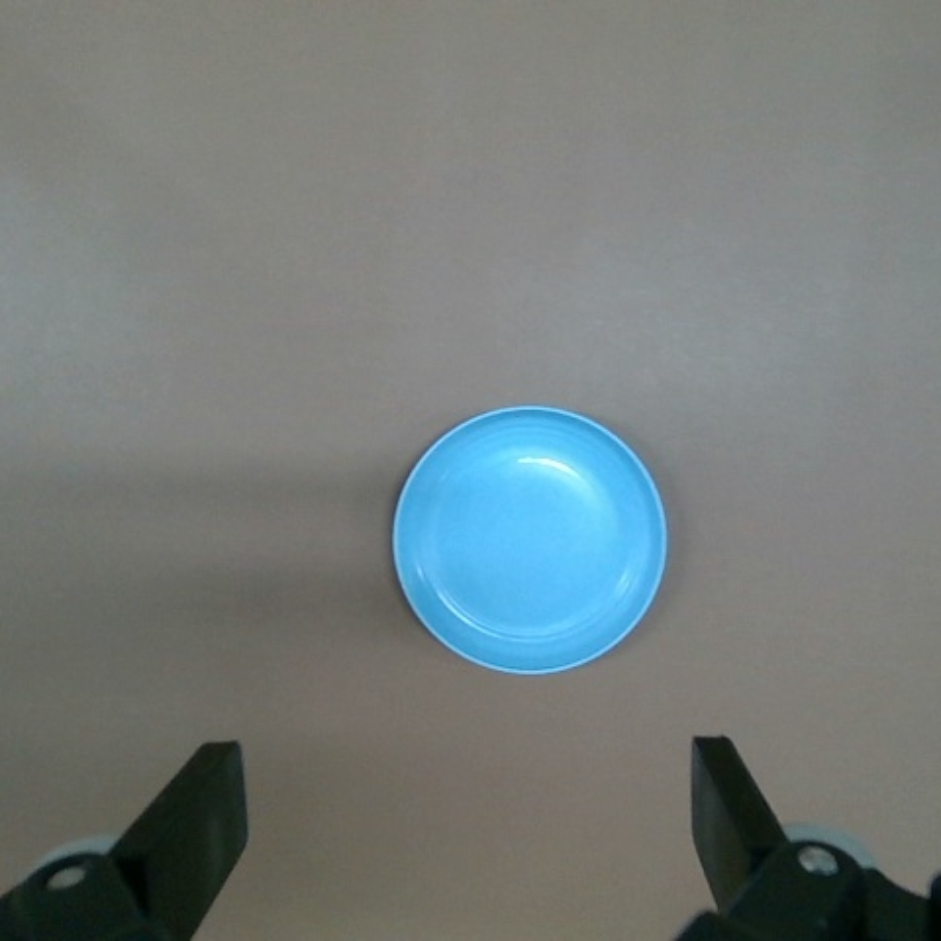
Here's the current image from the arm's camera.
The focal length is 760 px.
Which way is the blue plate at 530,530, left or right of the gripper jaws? Right
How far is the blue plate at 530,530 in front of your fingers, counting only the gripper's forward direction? 0.405 m
